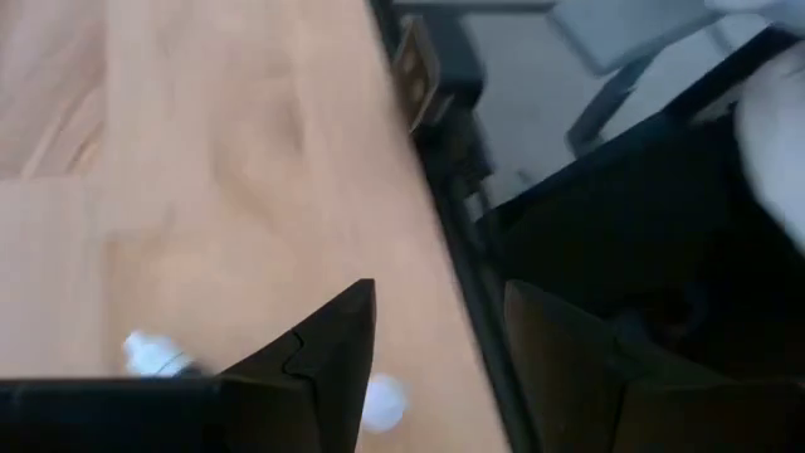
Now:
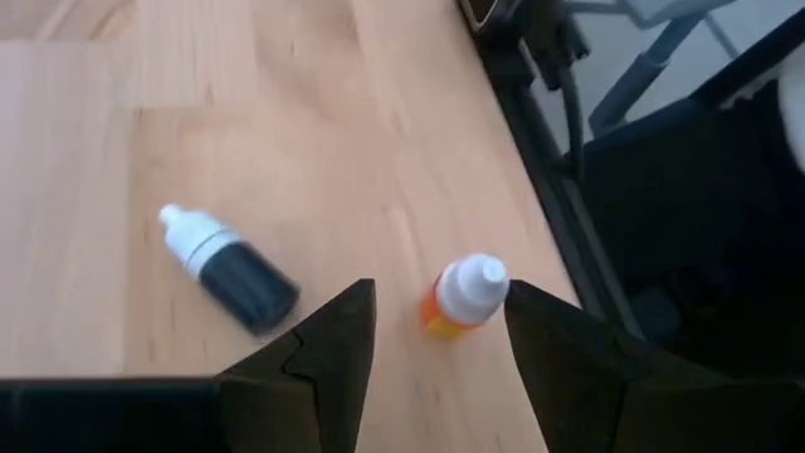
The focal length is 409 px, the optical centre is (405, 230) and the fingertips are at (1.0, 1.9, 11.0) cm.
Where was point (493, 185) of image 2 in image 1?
[421, 279]
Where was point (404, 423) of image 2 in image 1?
out of view
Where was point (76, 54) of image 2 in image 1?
[56, 188]
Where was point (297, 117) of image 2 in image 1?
[246, 229]
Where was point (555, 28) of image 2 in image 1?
[467, 146]
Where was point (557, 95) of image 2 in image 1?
[474, 197]
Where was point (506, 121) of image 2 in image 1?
[438, 214]
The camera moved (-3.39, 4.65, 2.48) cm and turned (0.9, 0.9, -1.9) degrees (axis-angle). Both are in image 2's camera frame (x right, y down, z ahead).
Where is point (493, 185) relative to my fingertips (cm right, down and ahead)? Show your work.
Same point in image 1: (421, 279)
Lens distortion: small
With the camera's turn undone = (421, 279) rotated by (-0.9, -0.9, 1.9) degrees = (413, 286)
Shift in y = 286 - 185 = 101 px
Pixels from centre = 286 - 230 = 56 px
Depth = (focal length * move down - pixels from centre * move ahead) / shift = (409 * 4.65 - 56 * 2.48) / 101 = (1901.85 - 138.88) / 101 = 1762.97 / 101 = 17.5 cm
Right of the camera = (x - centre x) * depth / focal length = (493 - 405) * 17.5 / 409 = 3.8 cm
Down from the camera = (y - centre y) * depth / focal length = (185 - 230) * 17.5 / 409 = -1.9 cm
Offset = (right, down, depth) - fingertips = (3.8, -1.9, 17.5) - (1.0, 1.9, 11.0) = (2.8, -3.8, 6.5) cm
Between the fingers? no
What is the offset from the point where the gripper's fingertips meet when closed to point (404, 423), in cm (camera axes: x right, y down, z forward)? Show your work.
Same point in image 1: out of view, so can't triangulate
Depth by eye ~ 12.8 cm
Right of the camera = (x - centre x) * depth / focal length = (404 - 405) * 12.8 / 409 = 0.0 cm
Down from the camera = (y - centre y) * depth / focal length = (423 - 230) * 12.8 / 409 = 6.0 cm
Offset = (right, down, depth) - fingertips = (0.0, 6.0, 12.8) - (1.0, 1.9, 11.0) = (-1.0, 4.1, 1.8) cm
Between the fingers? no
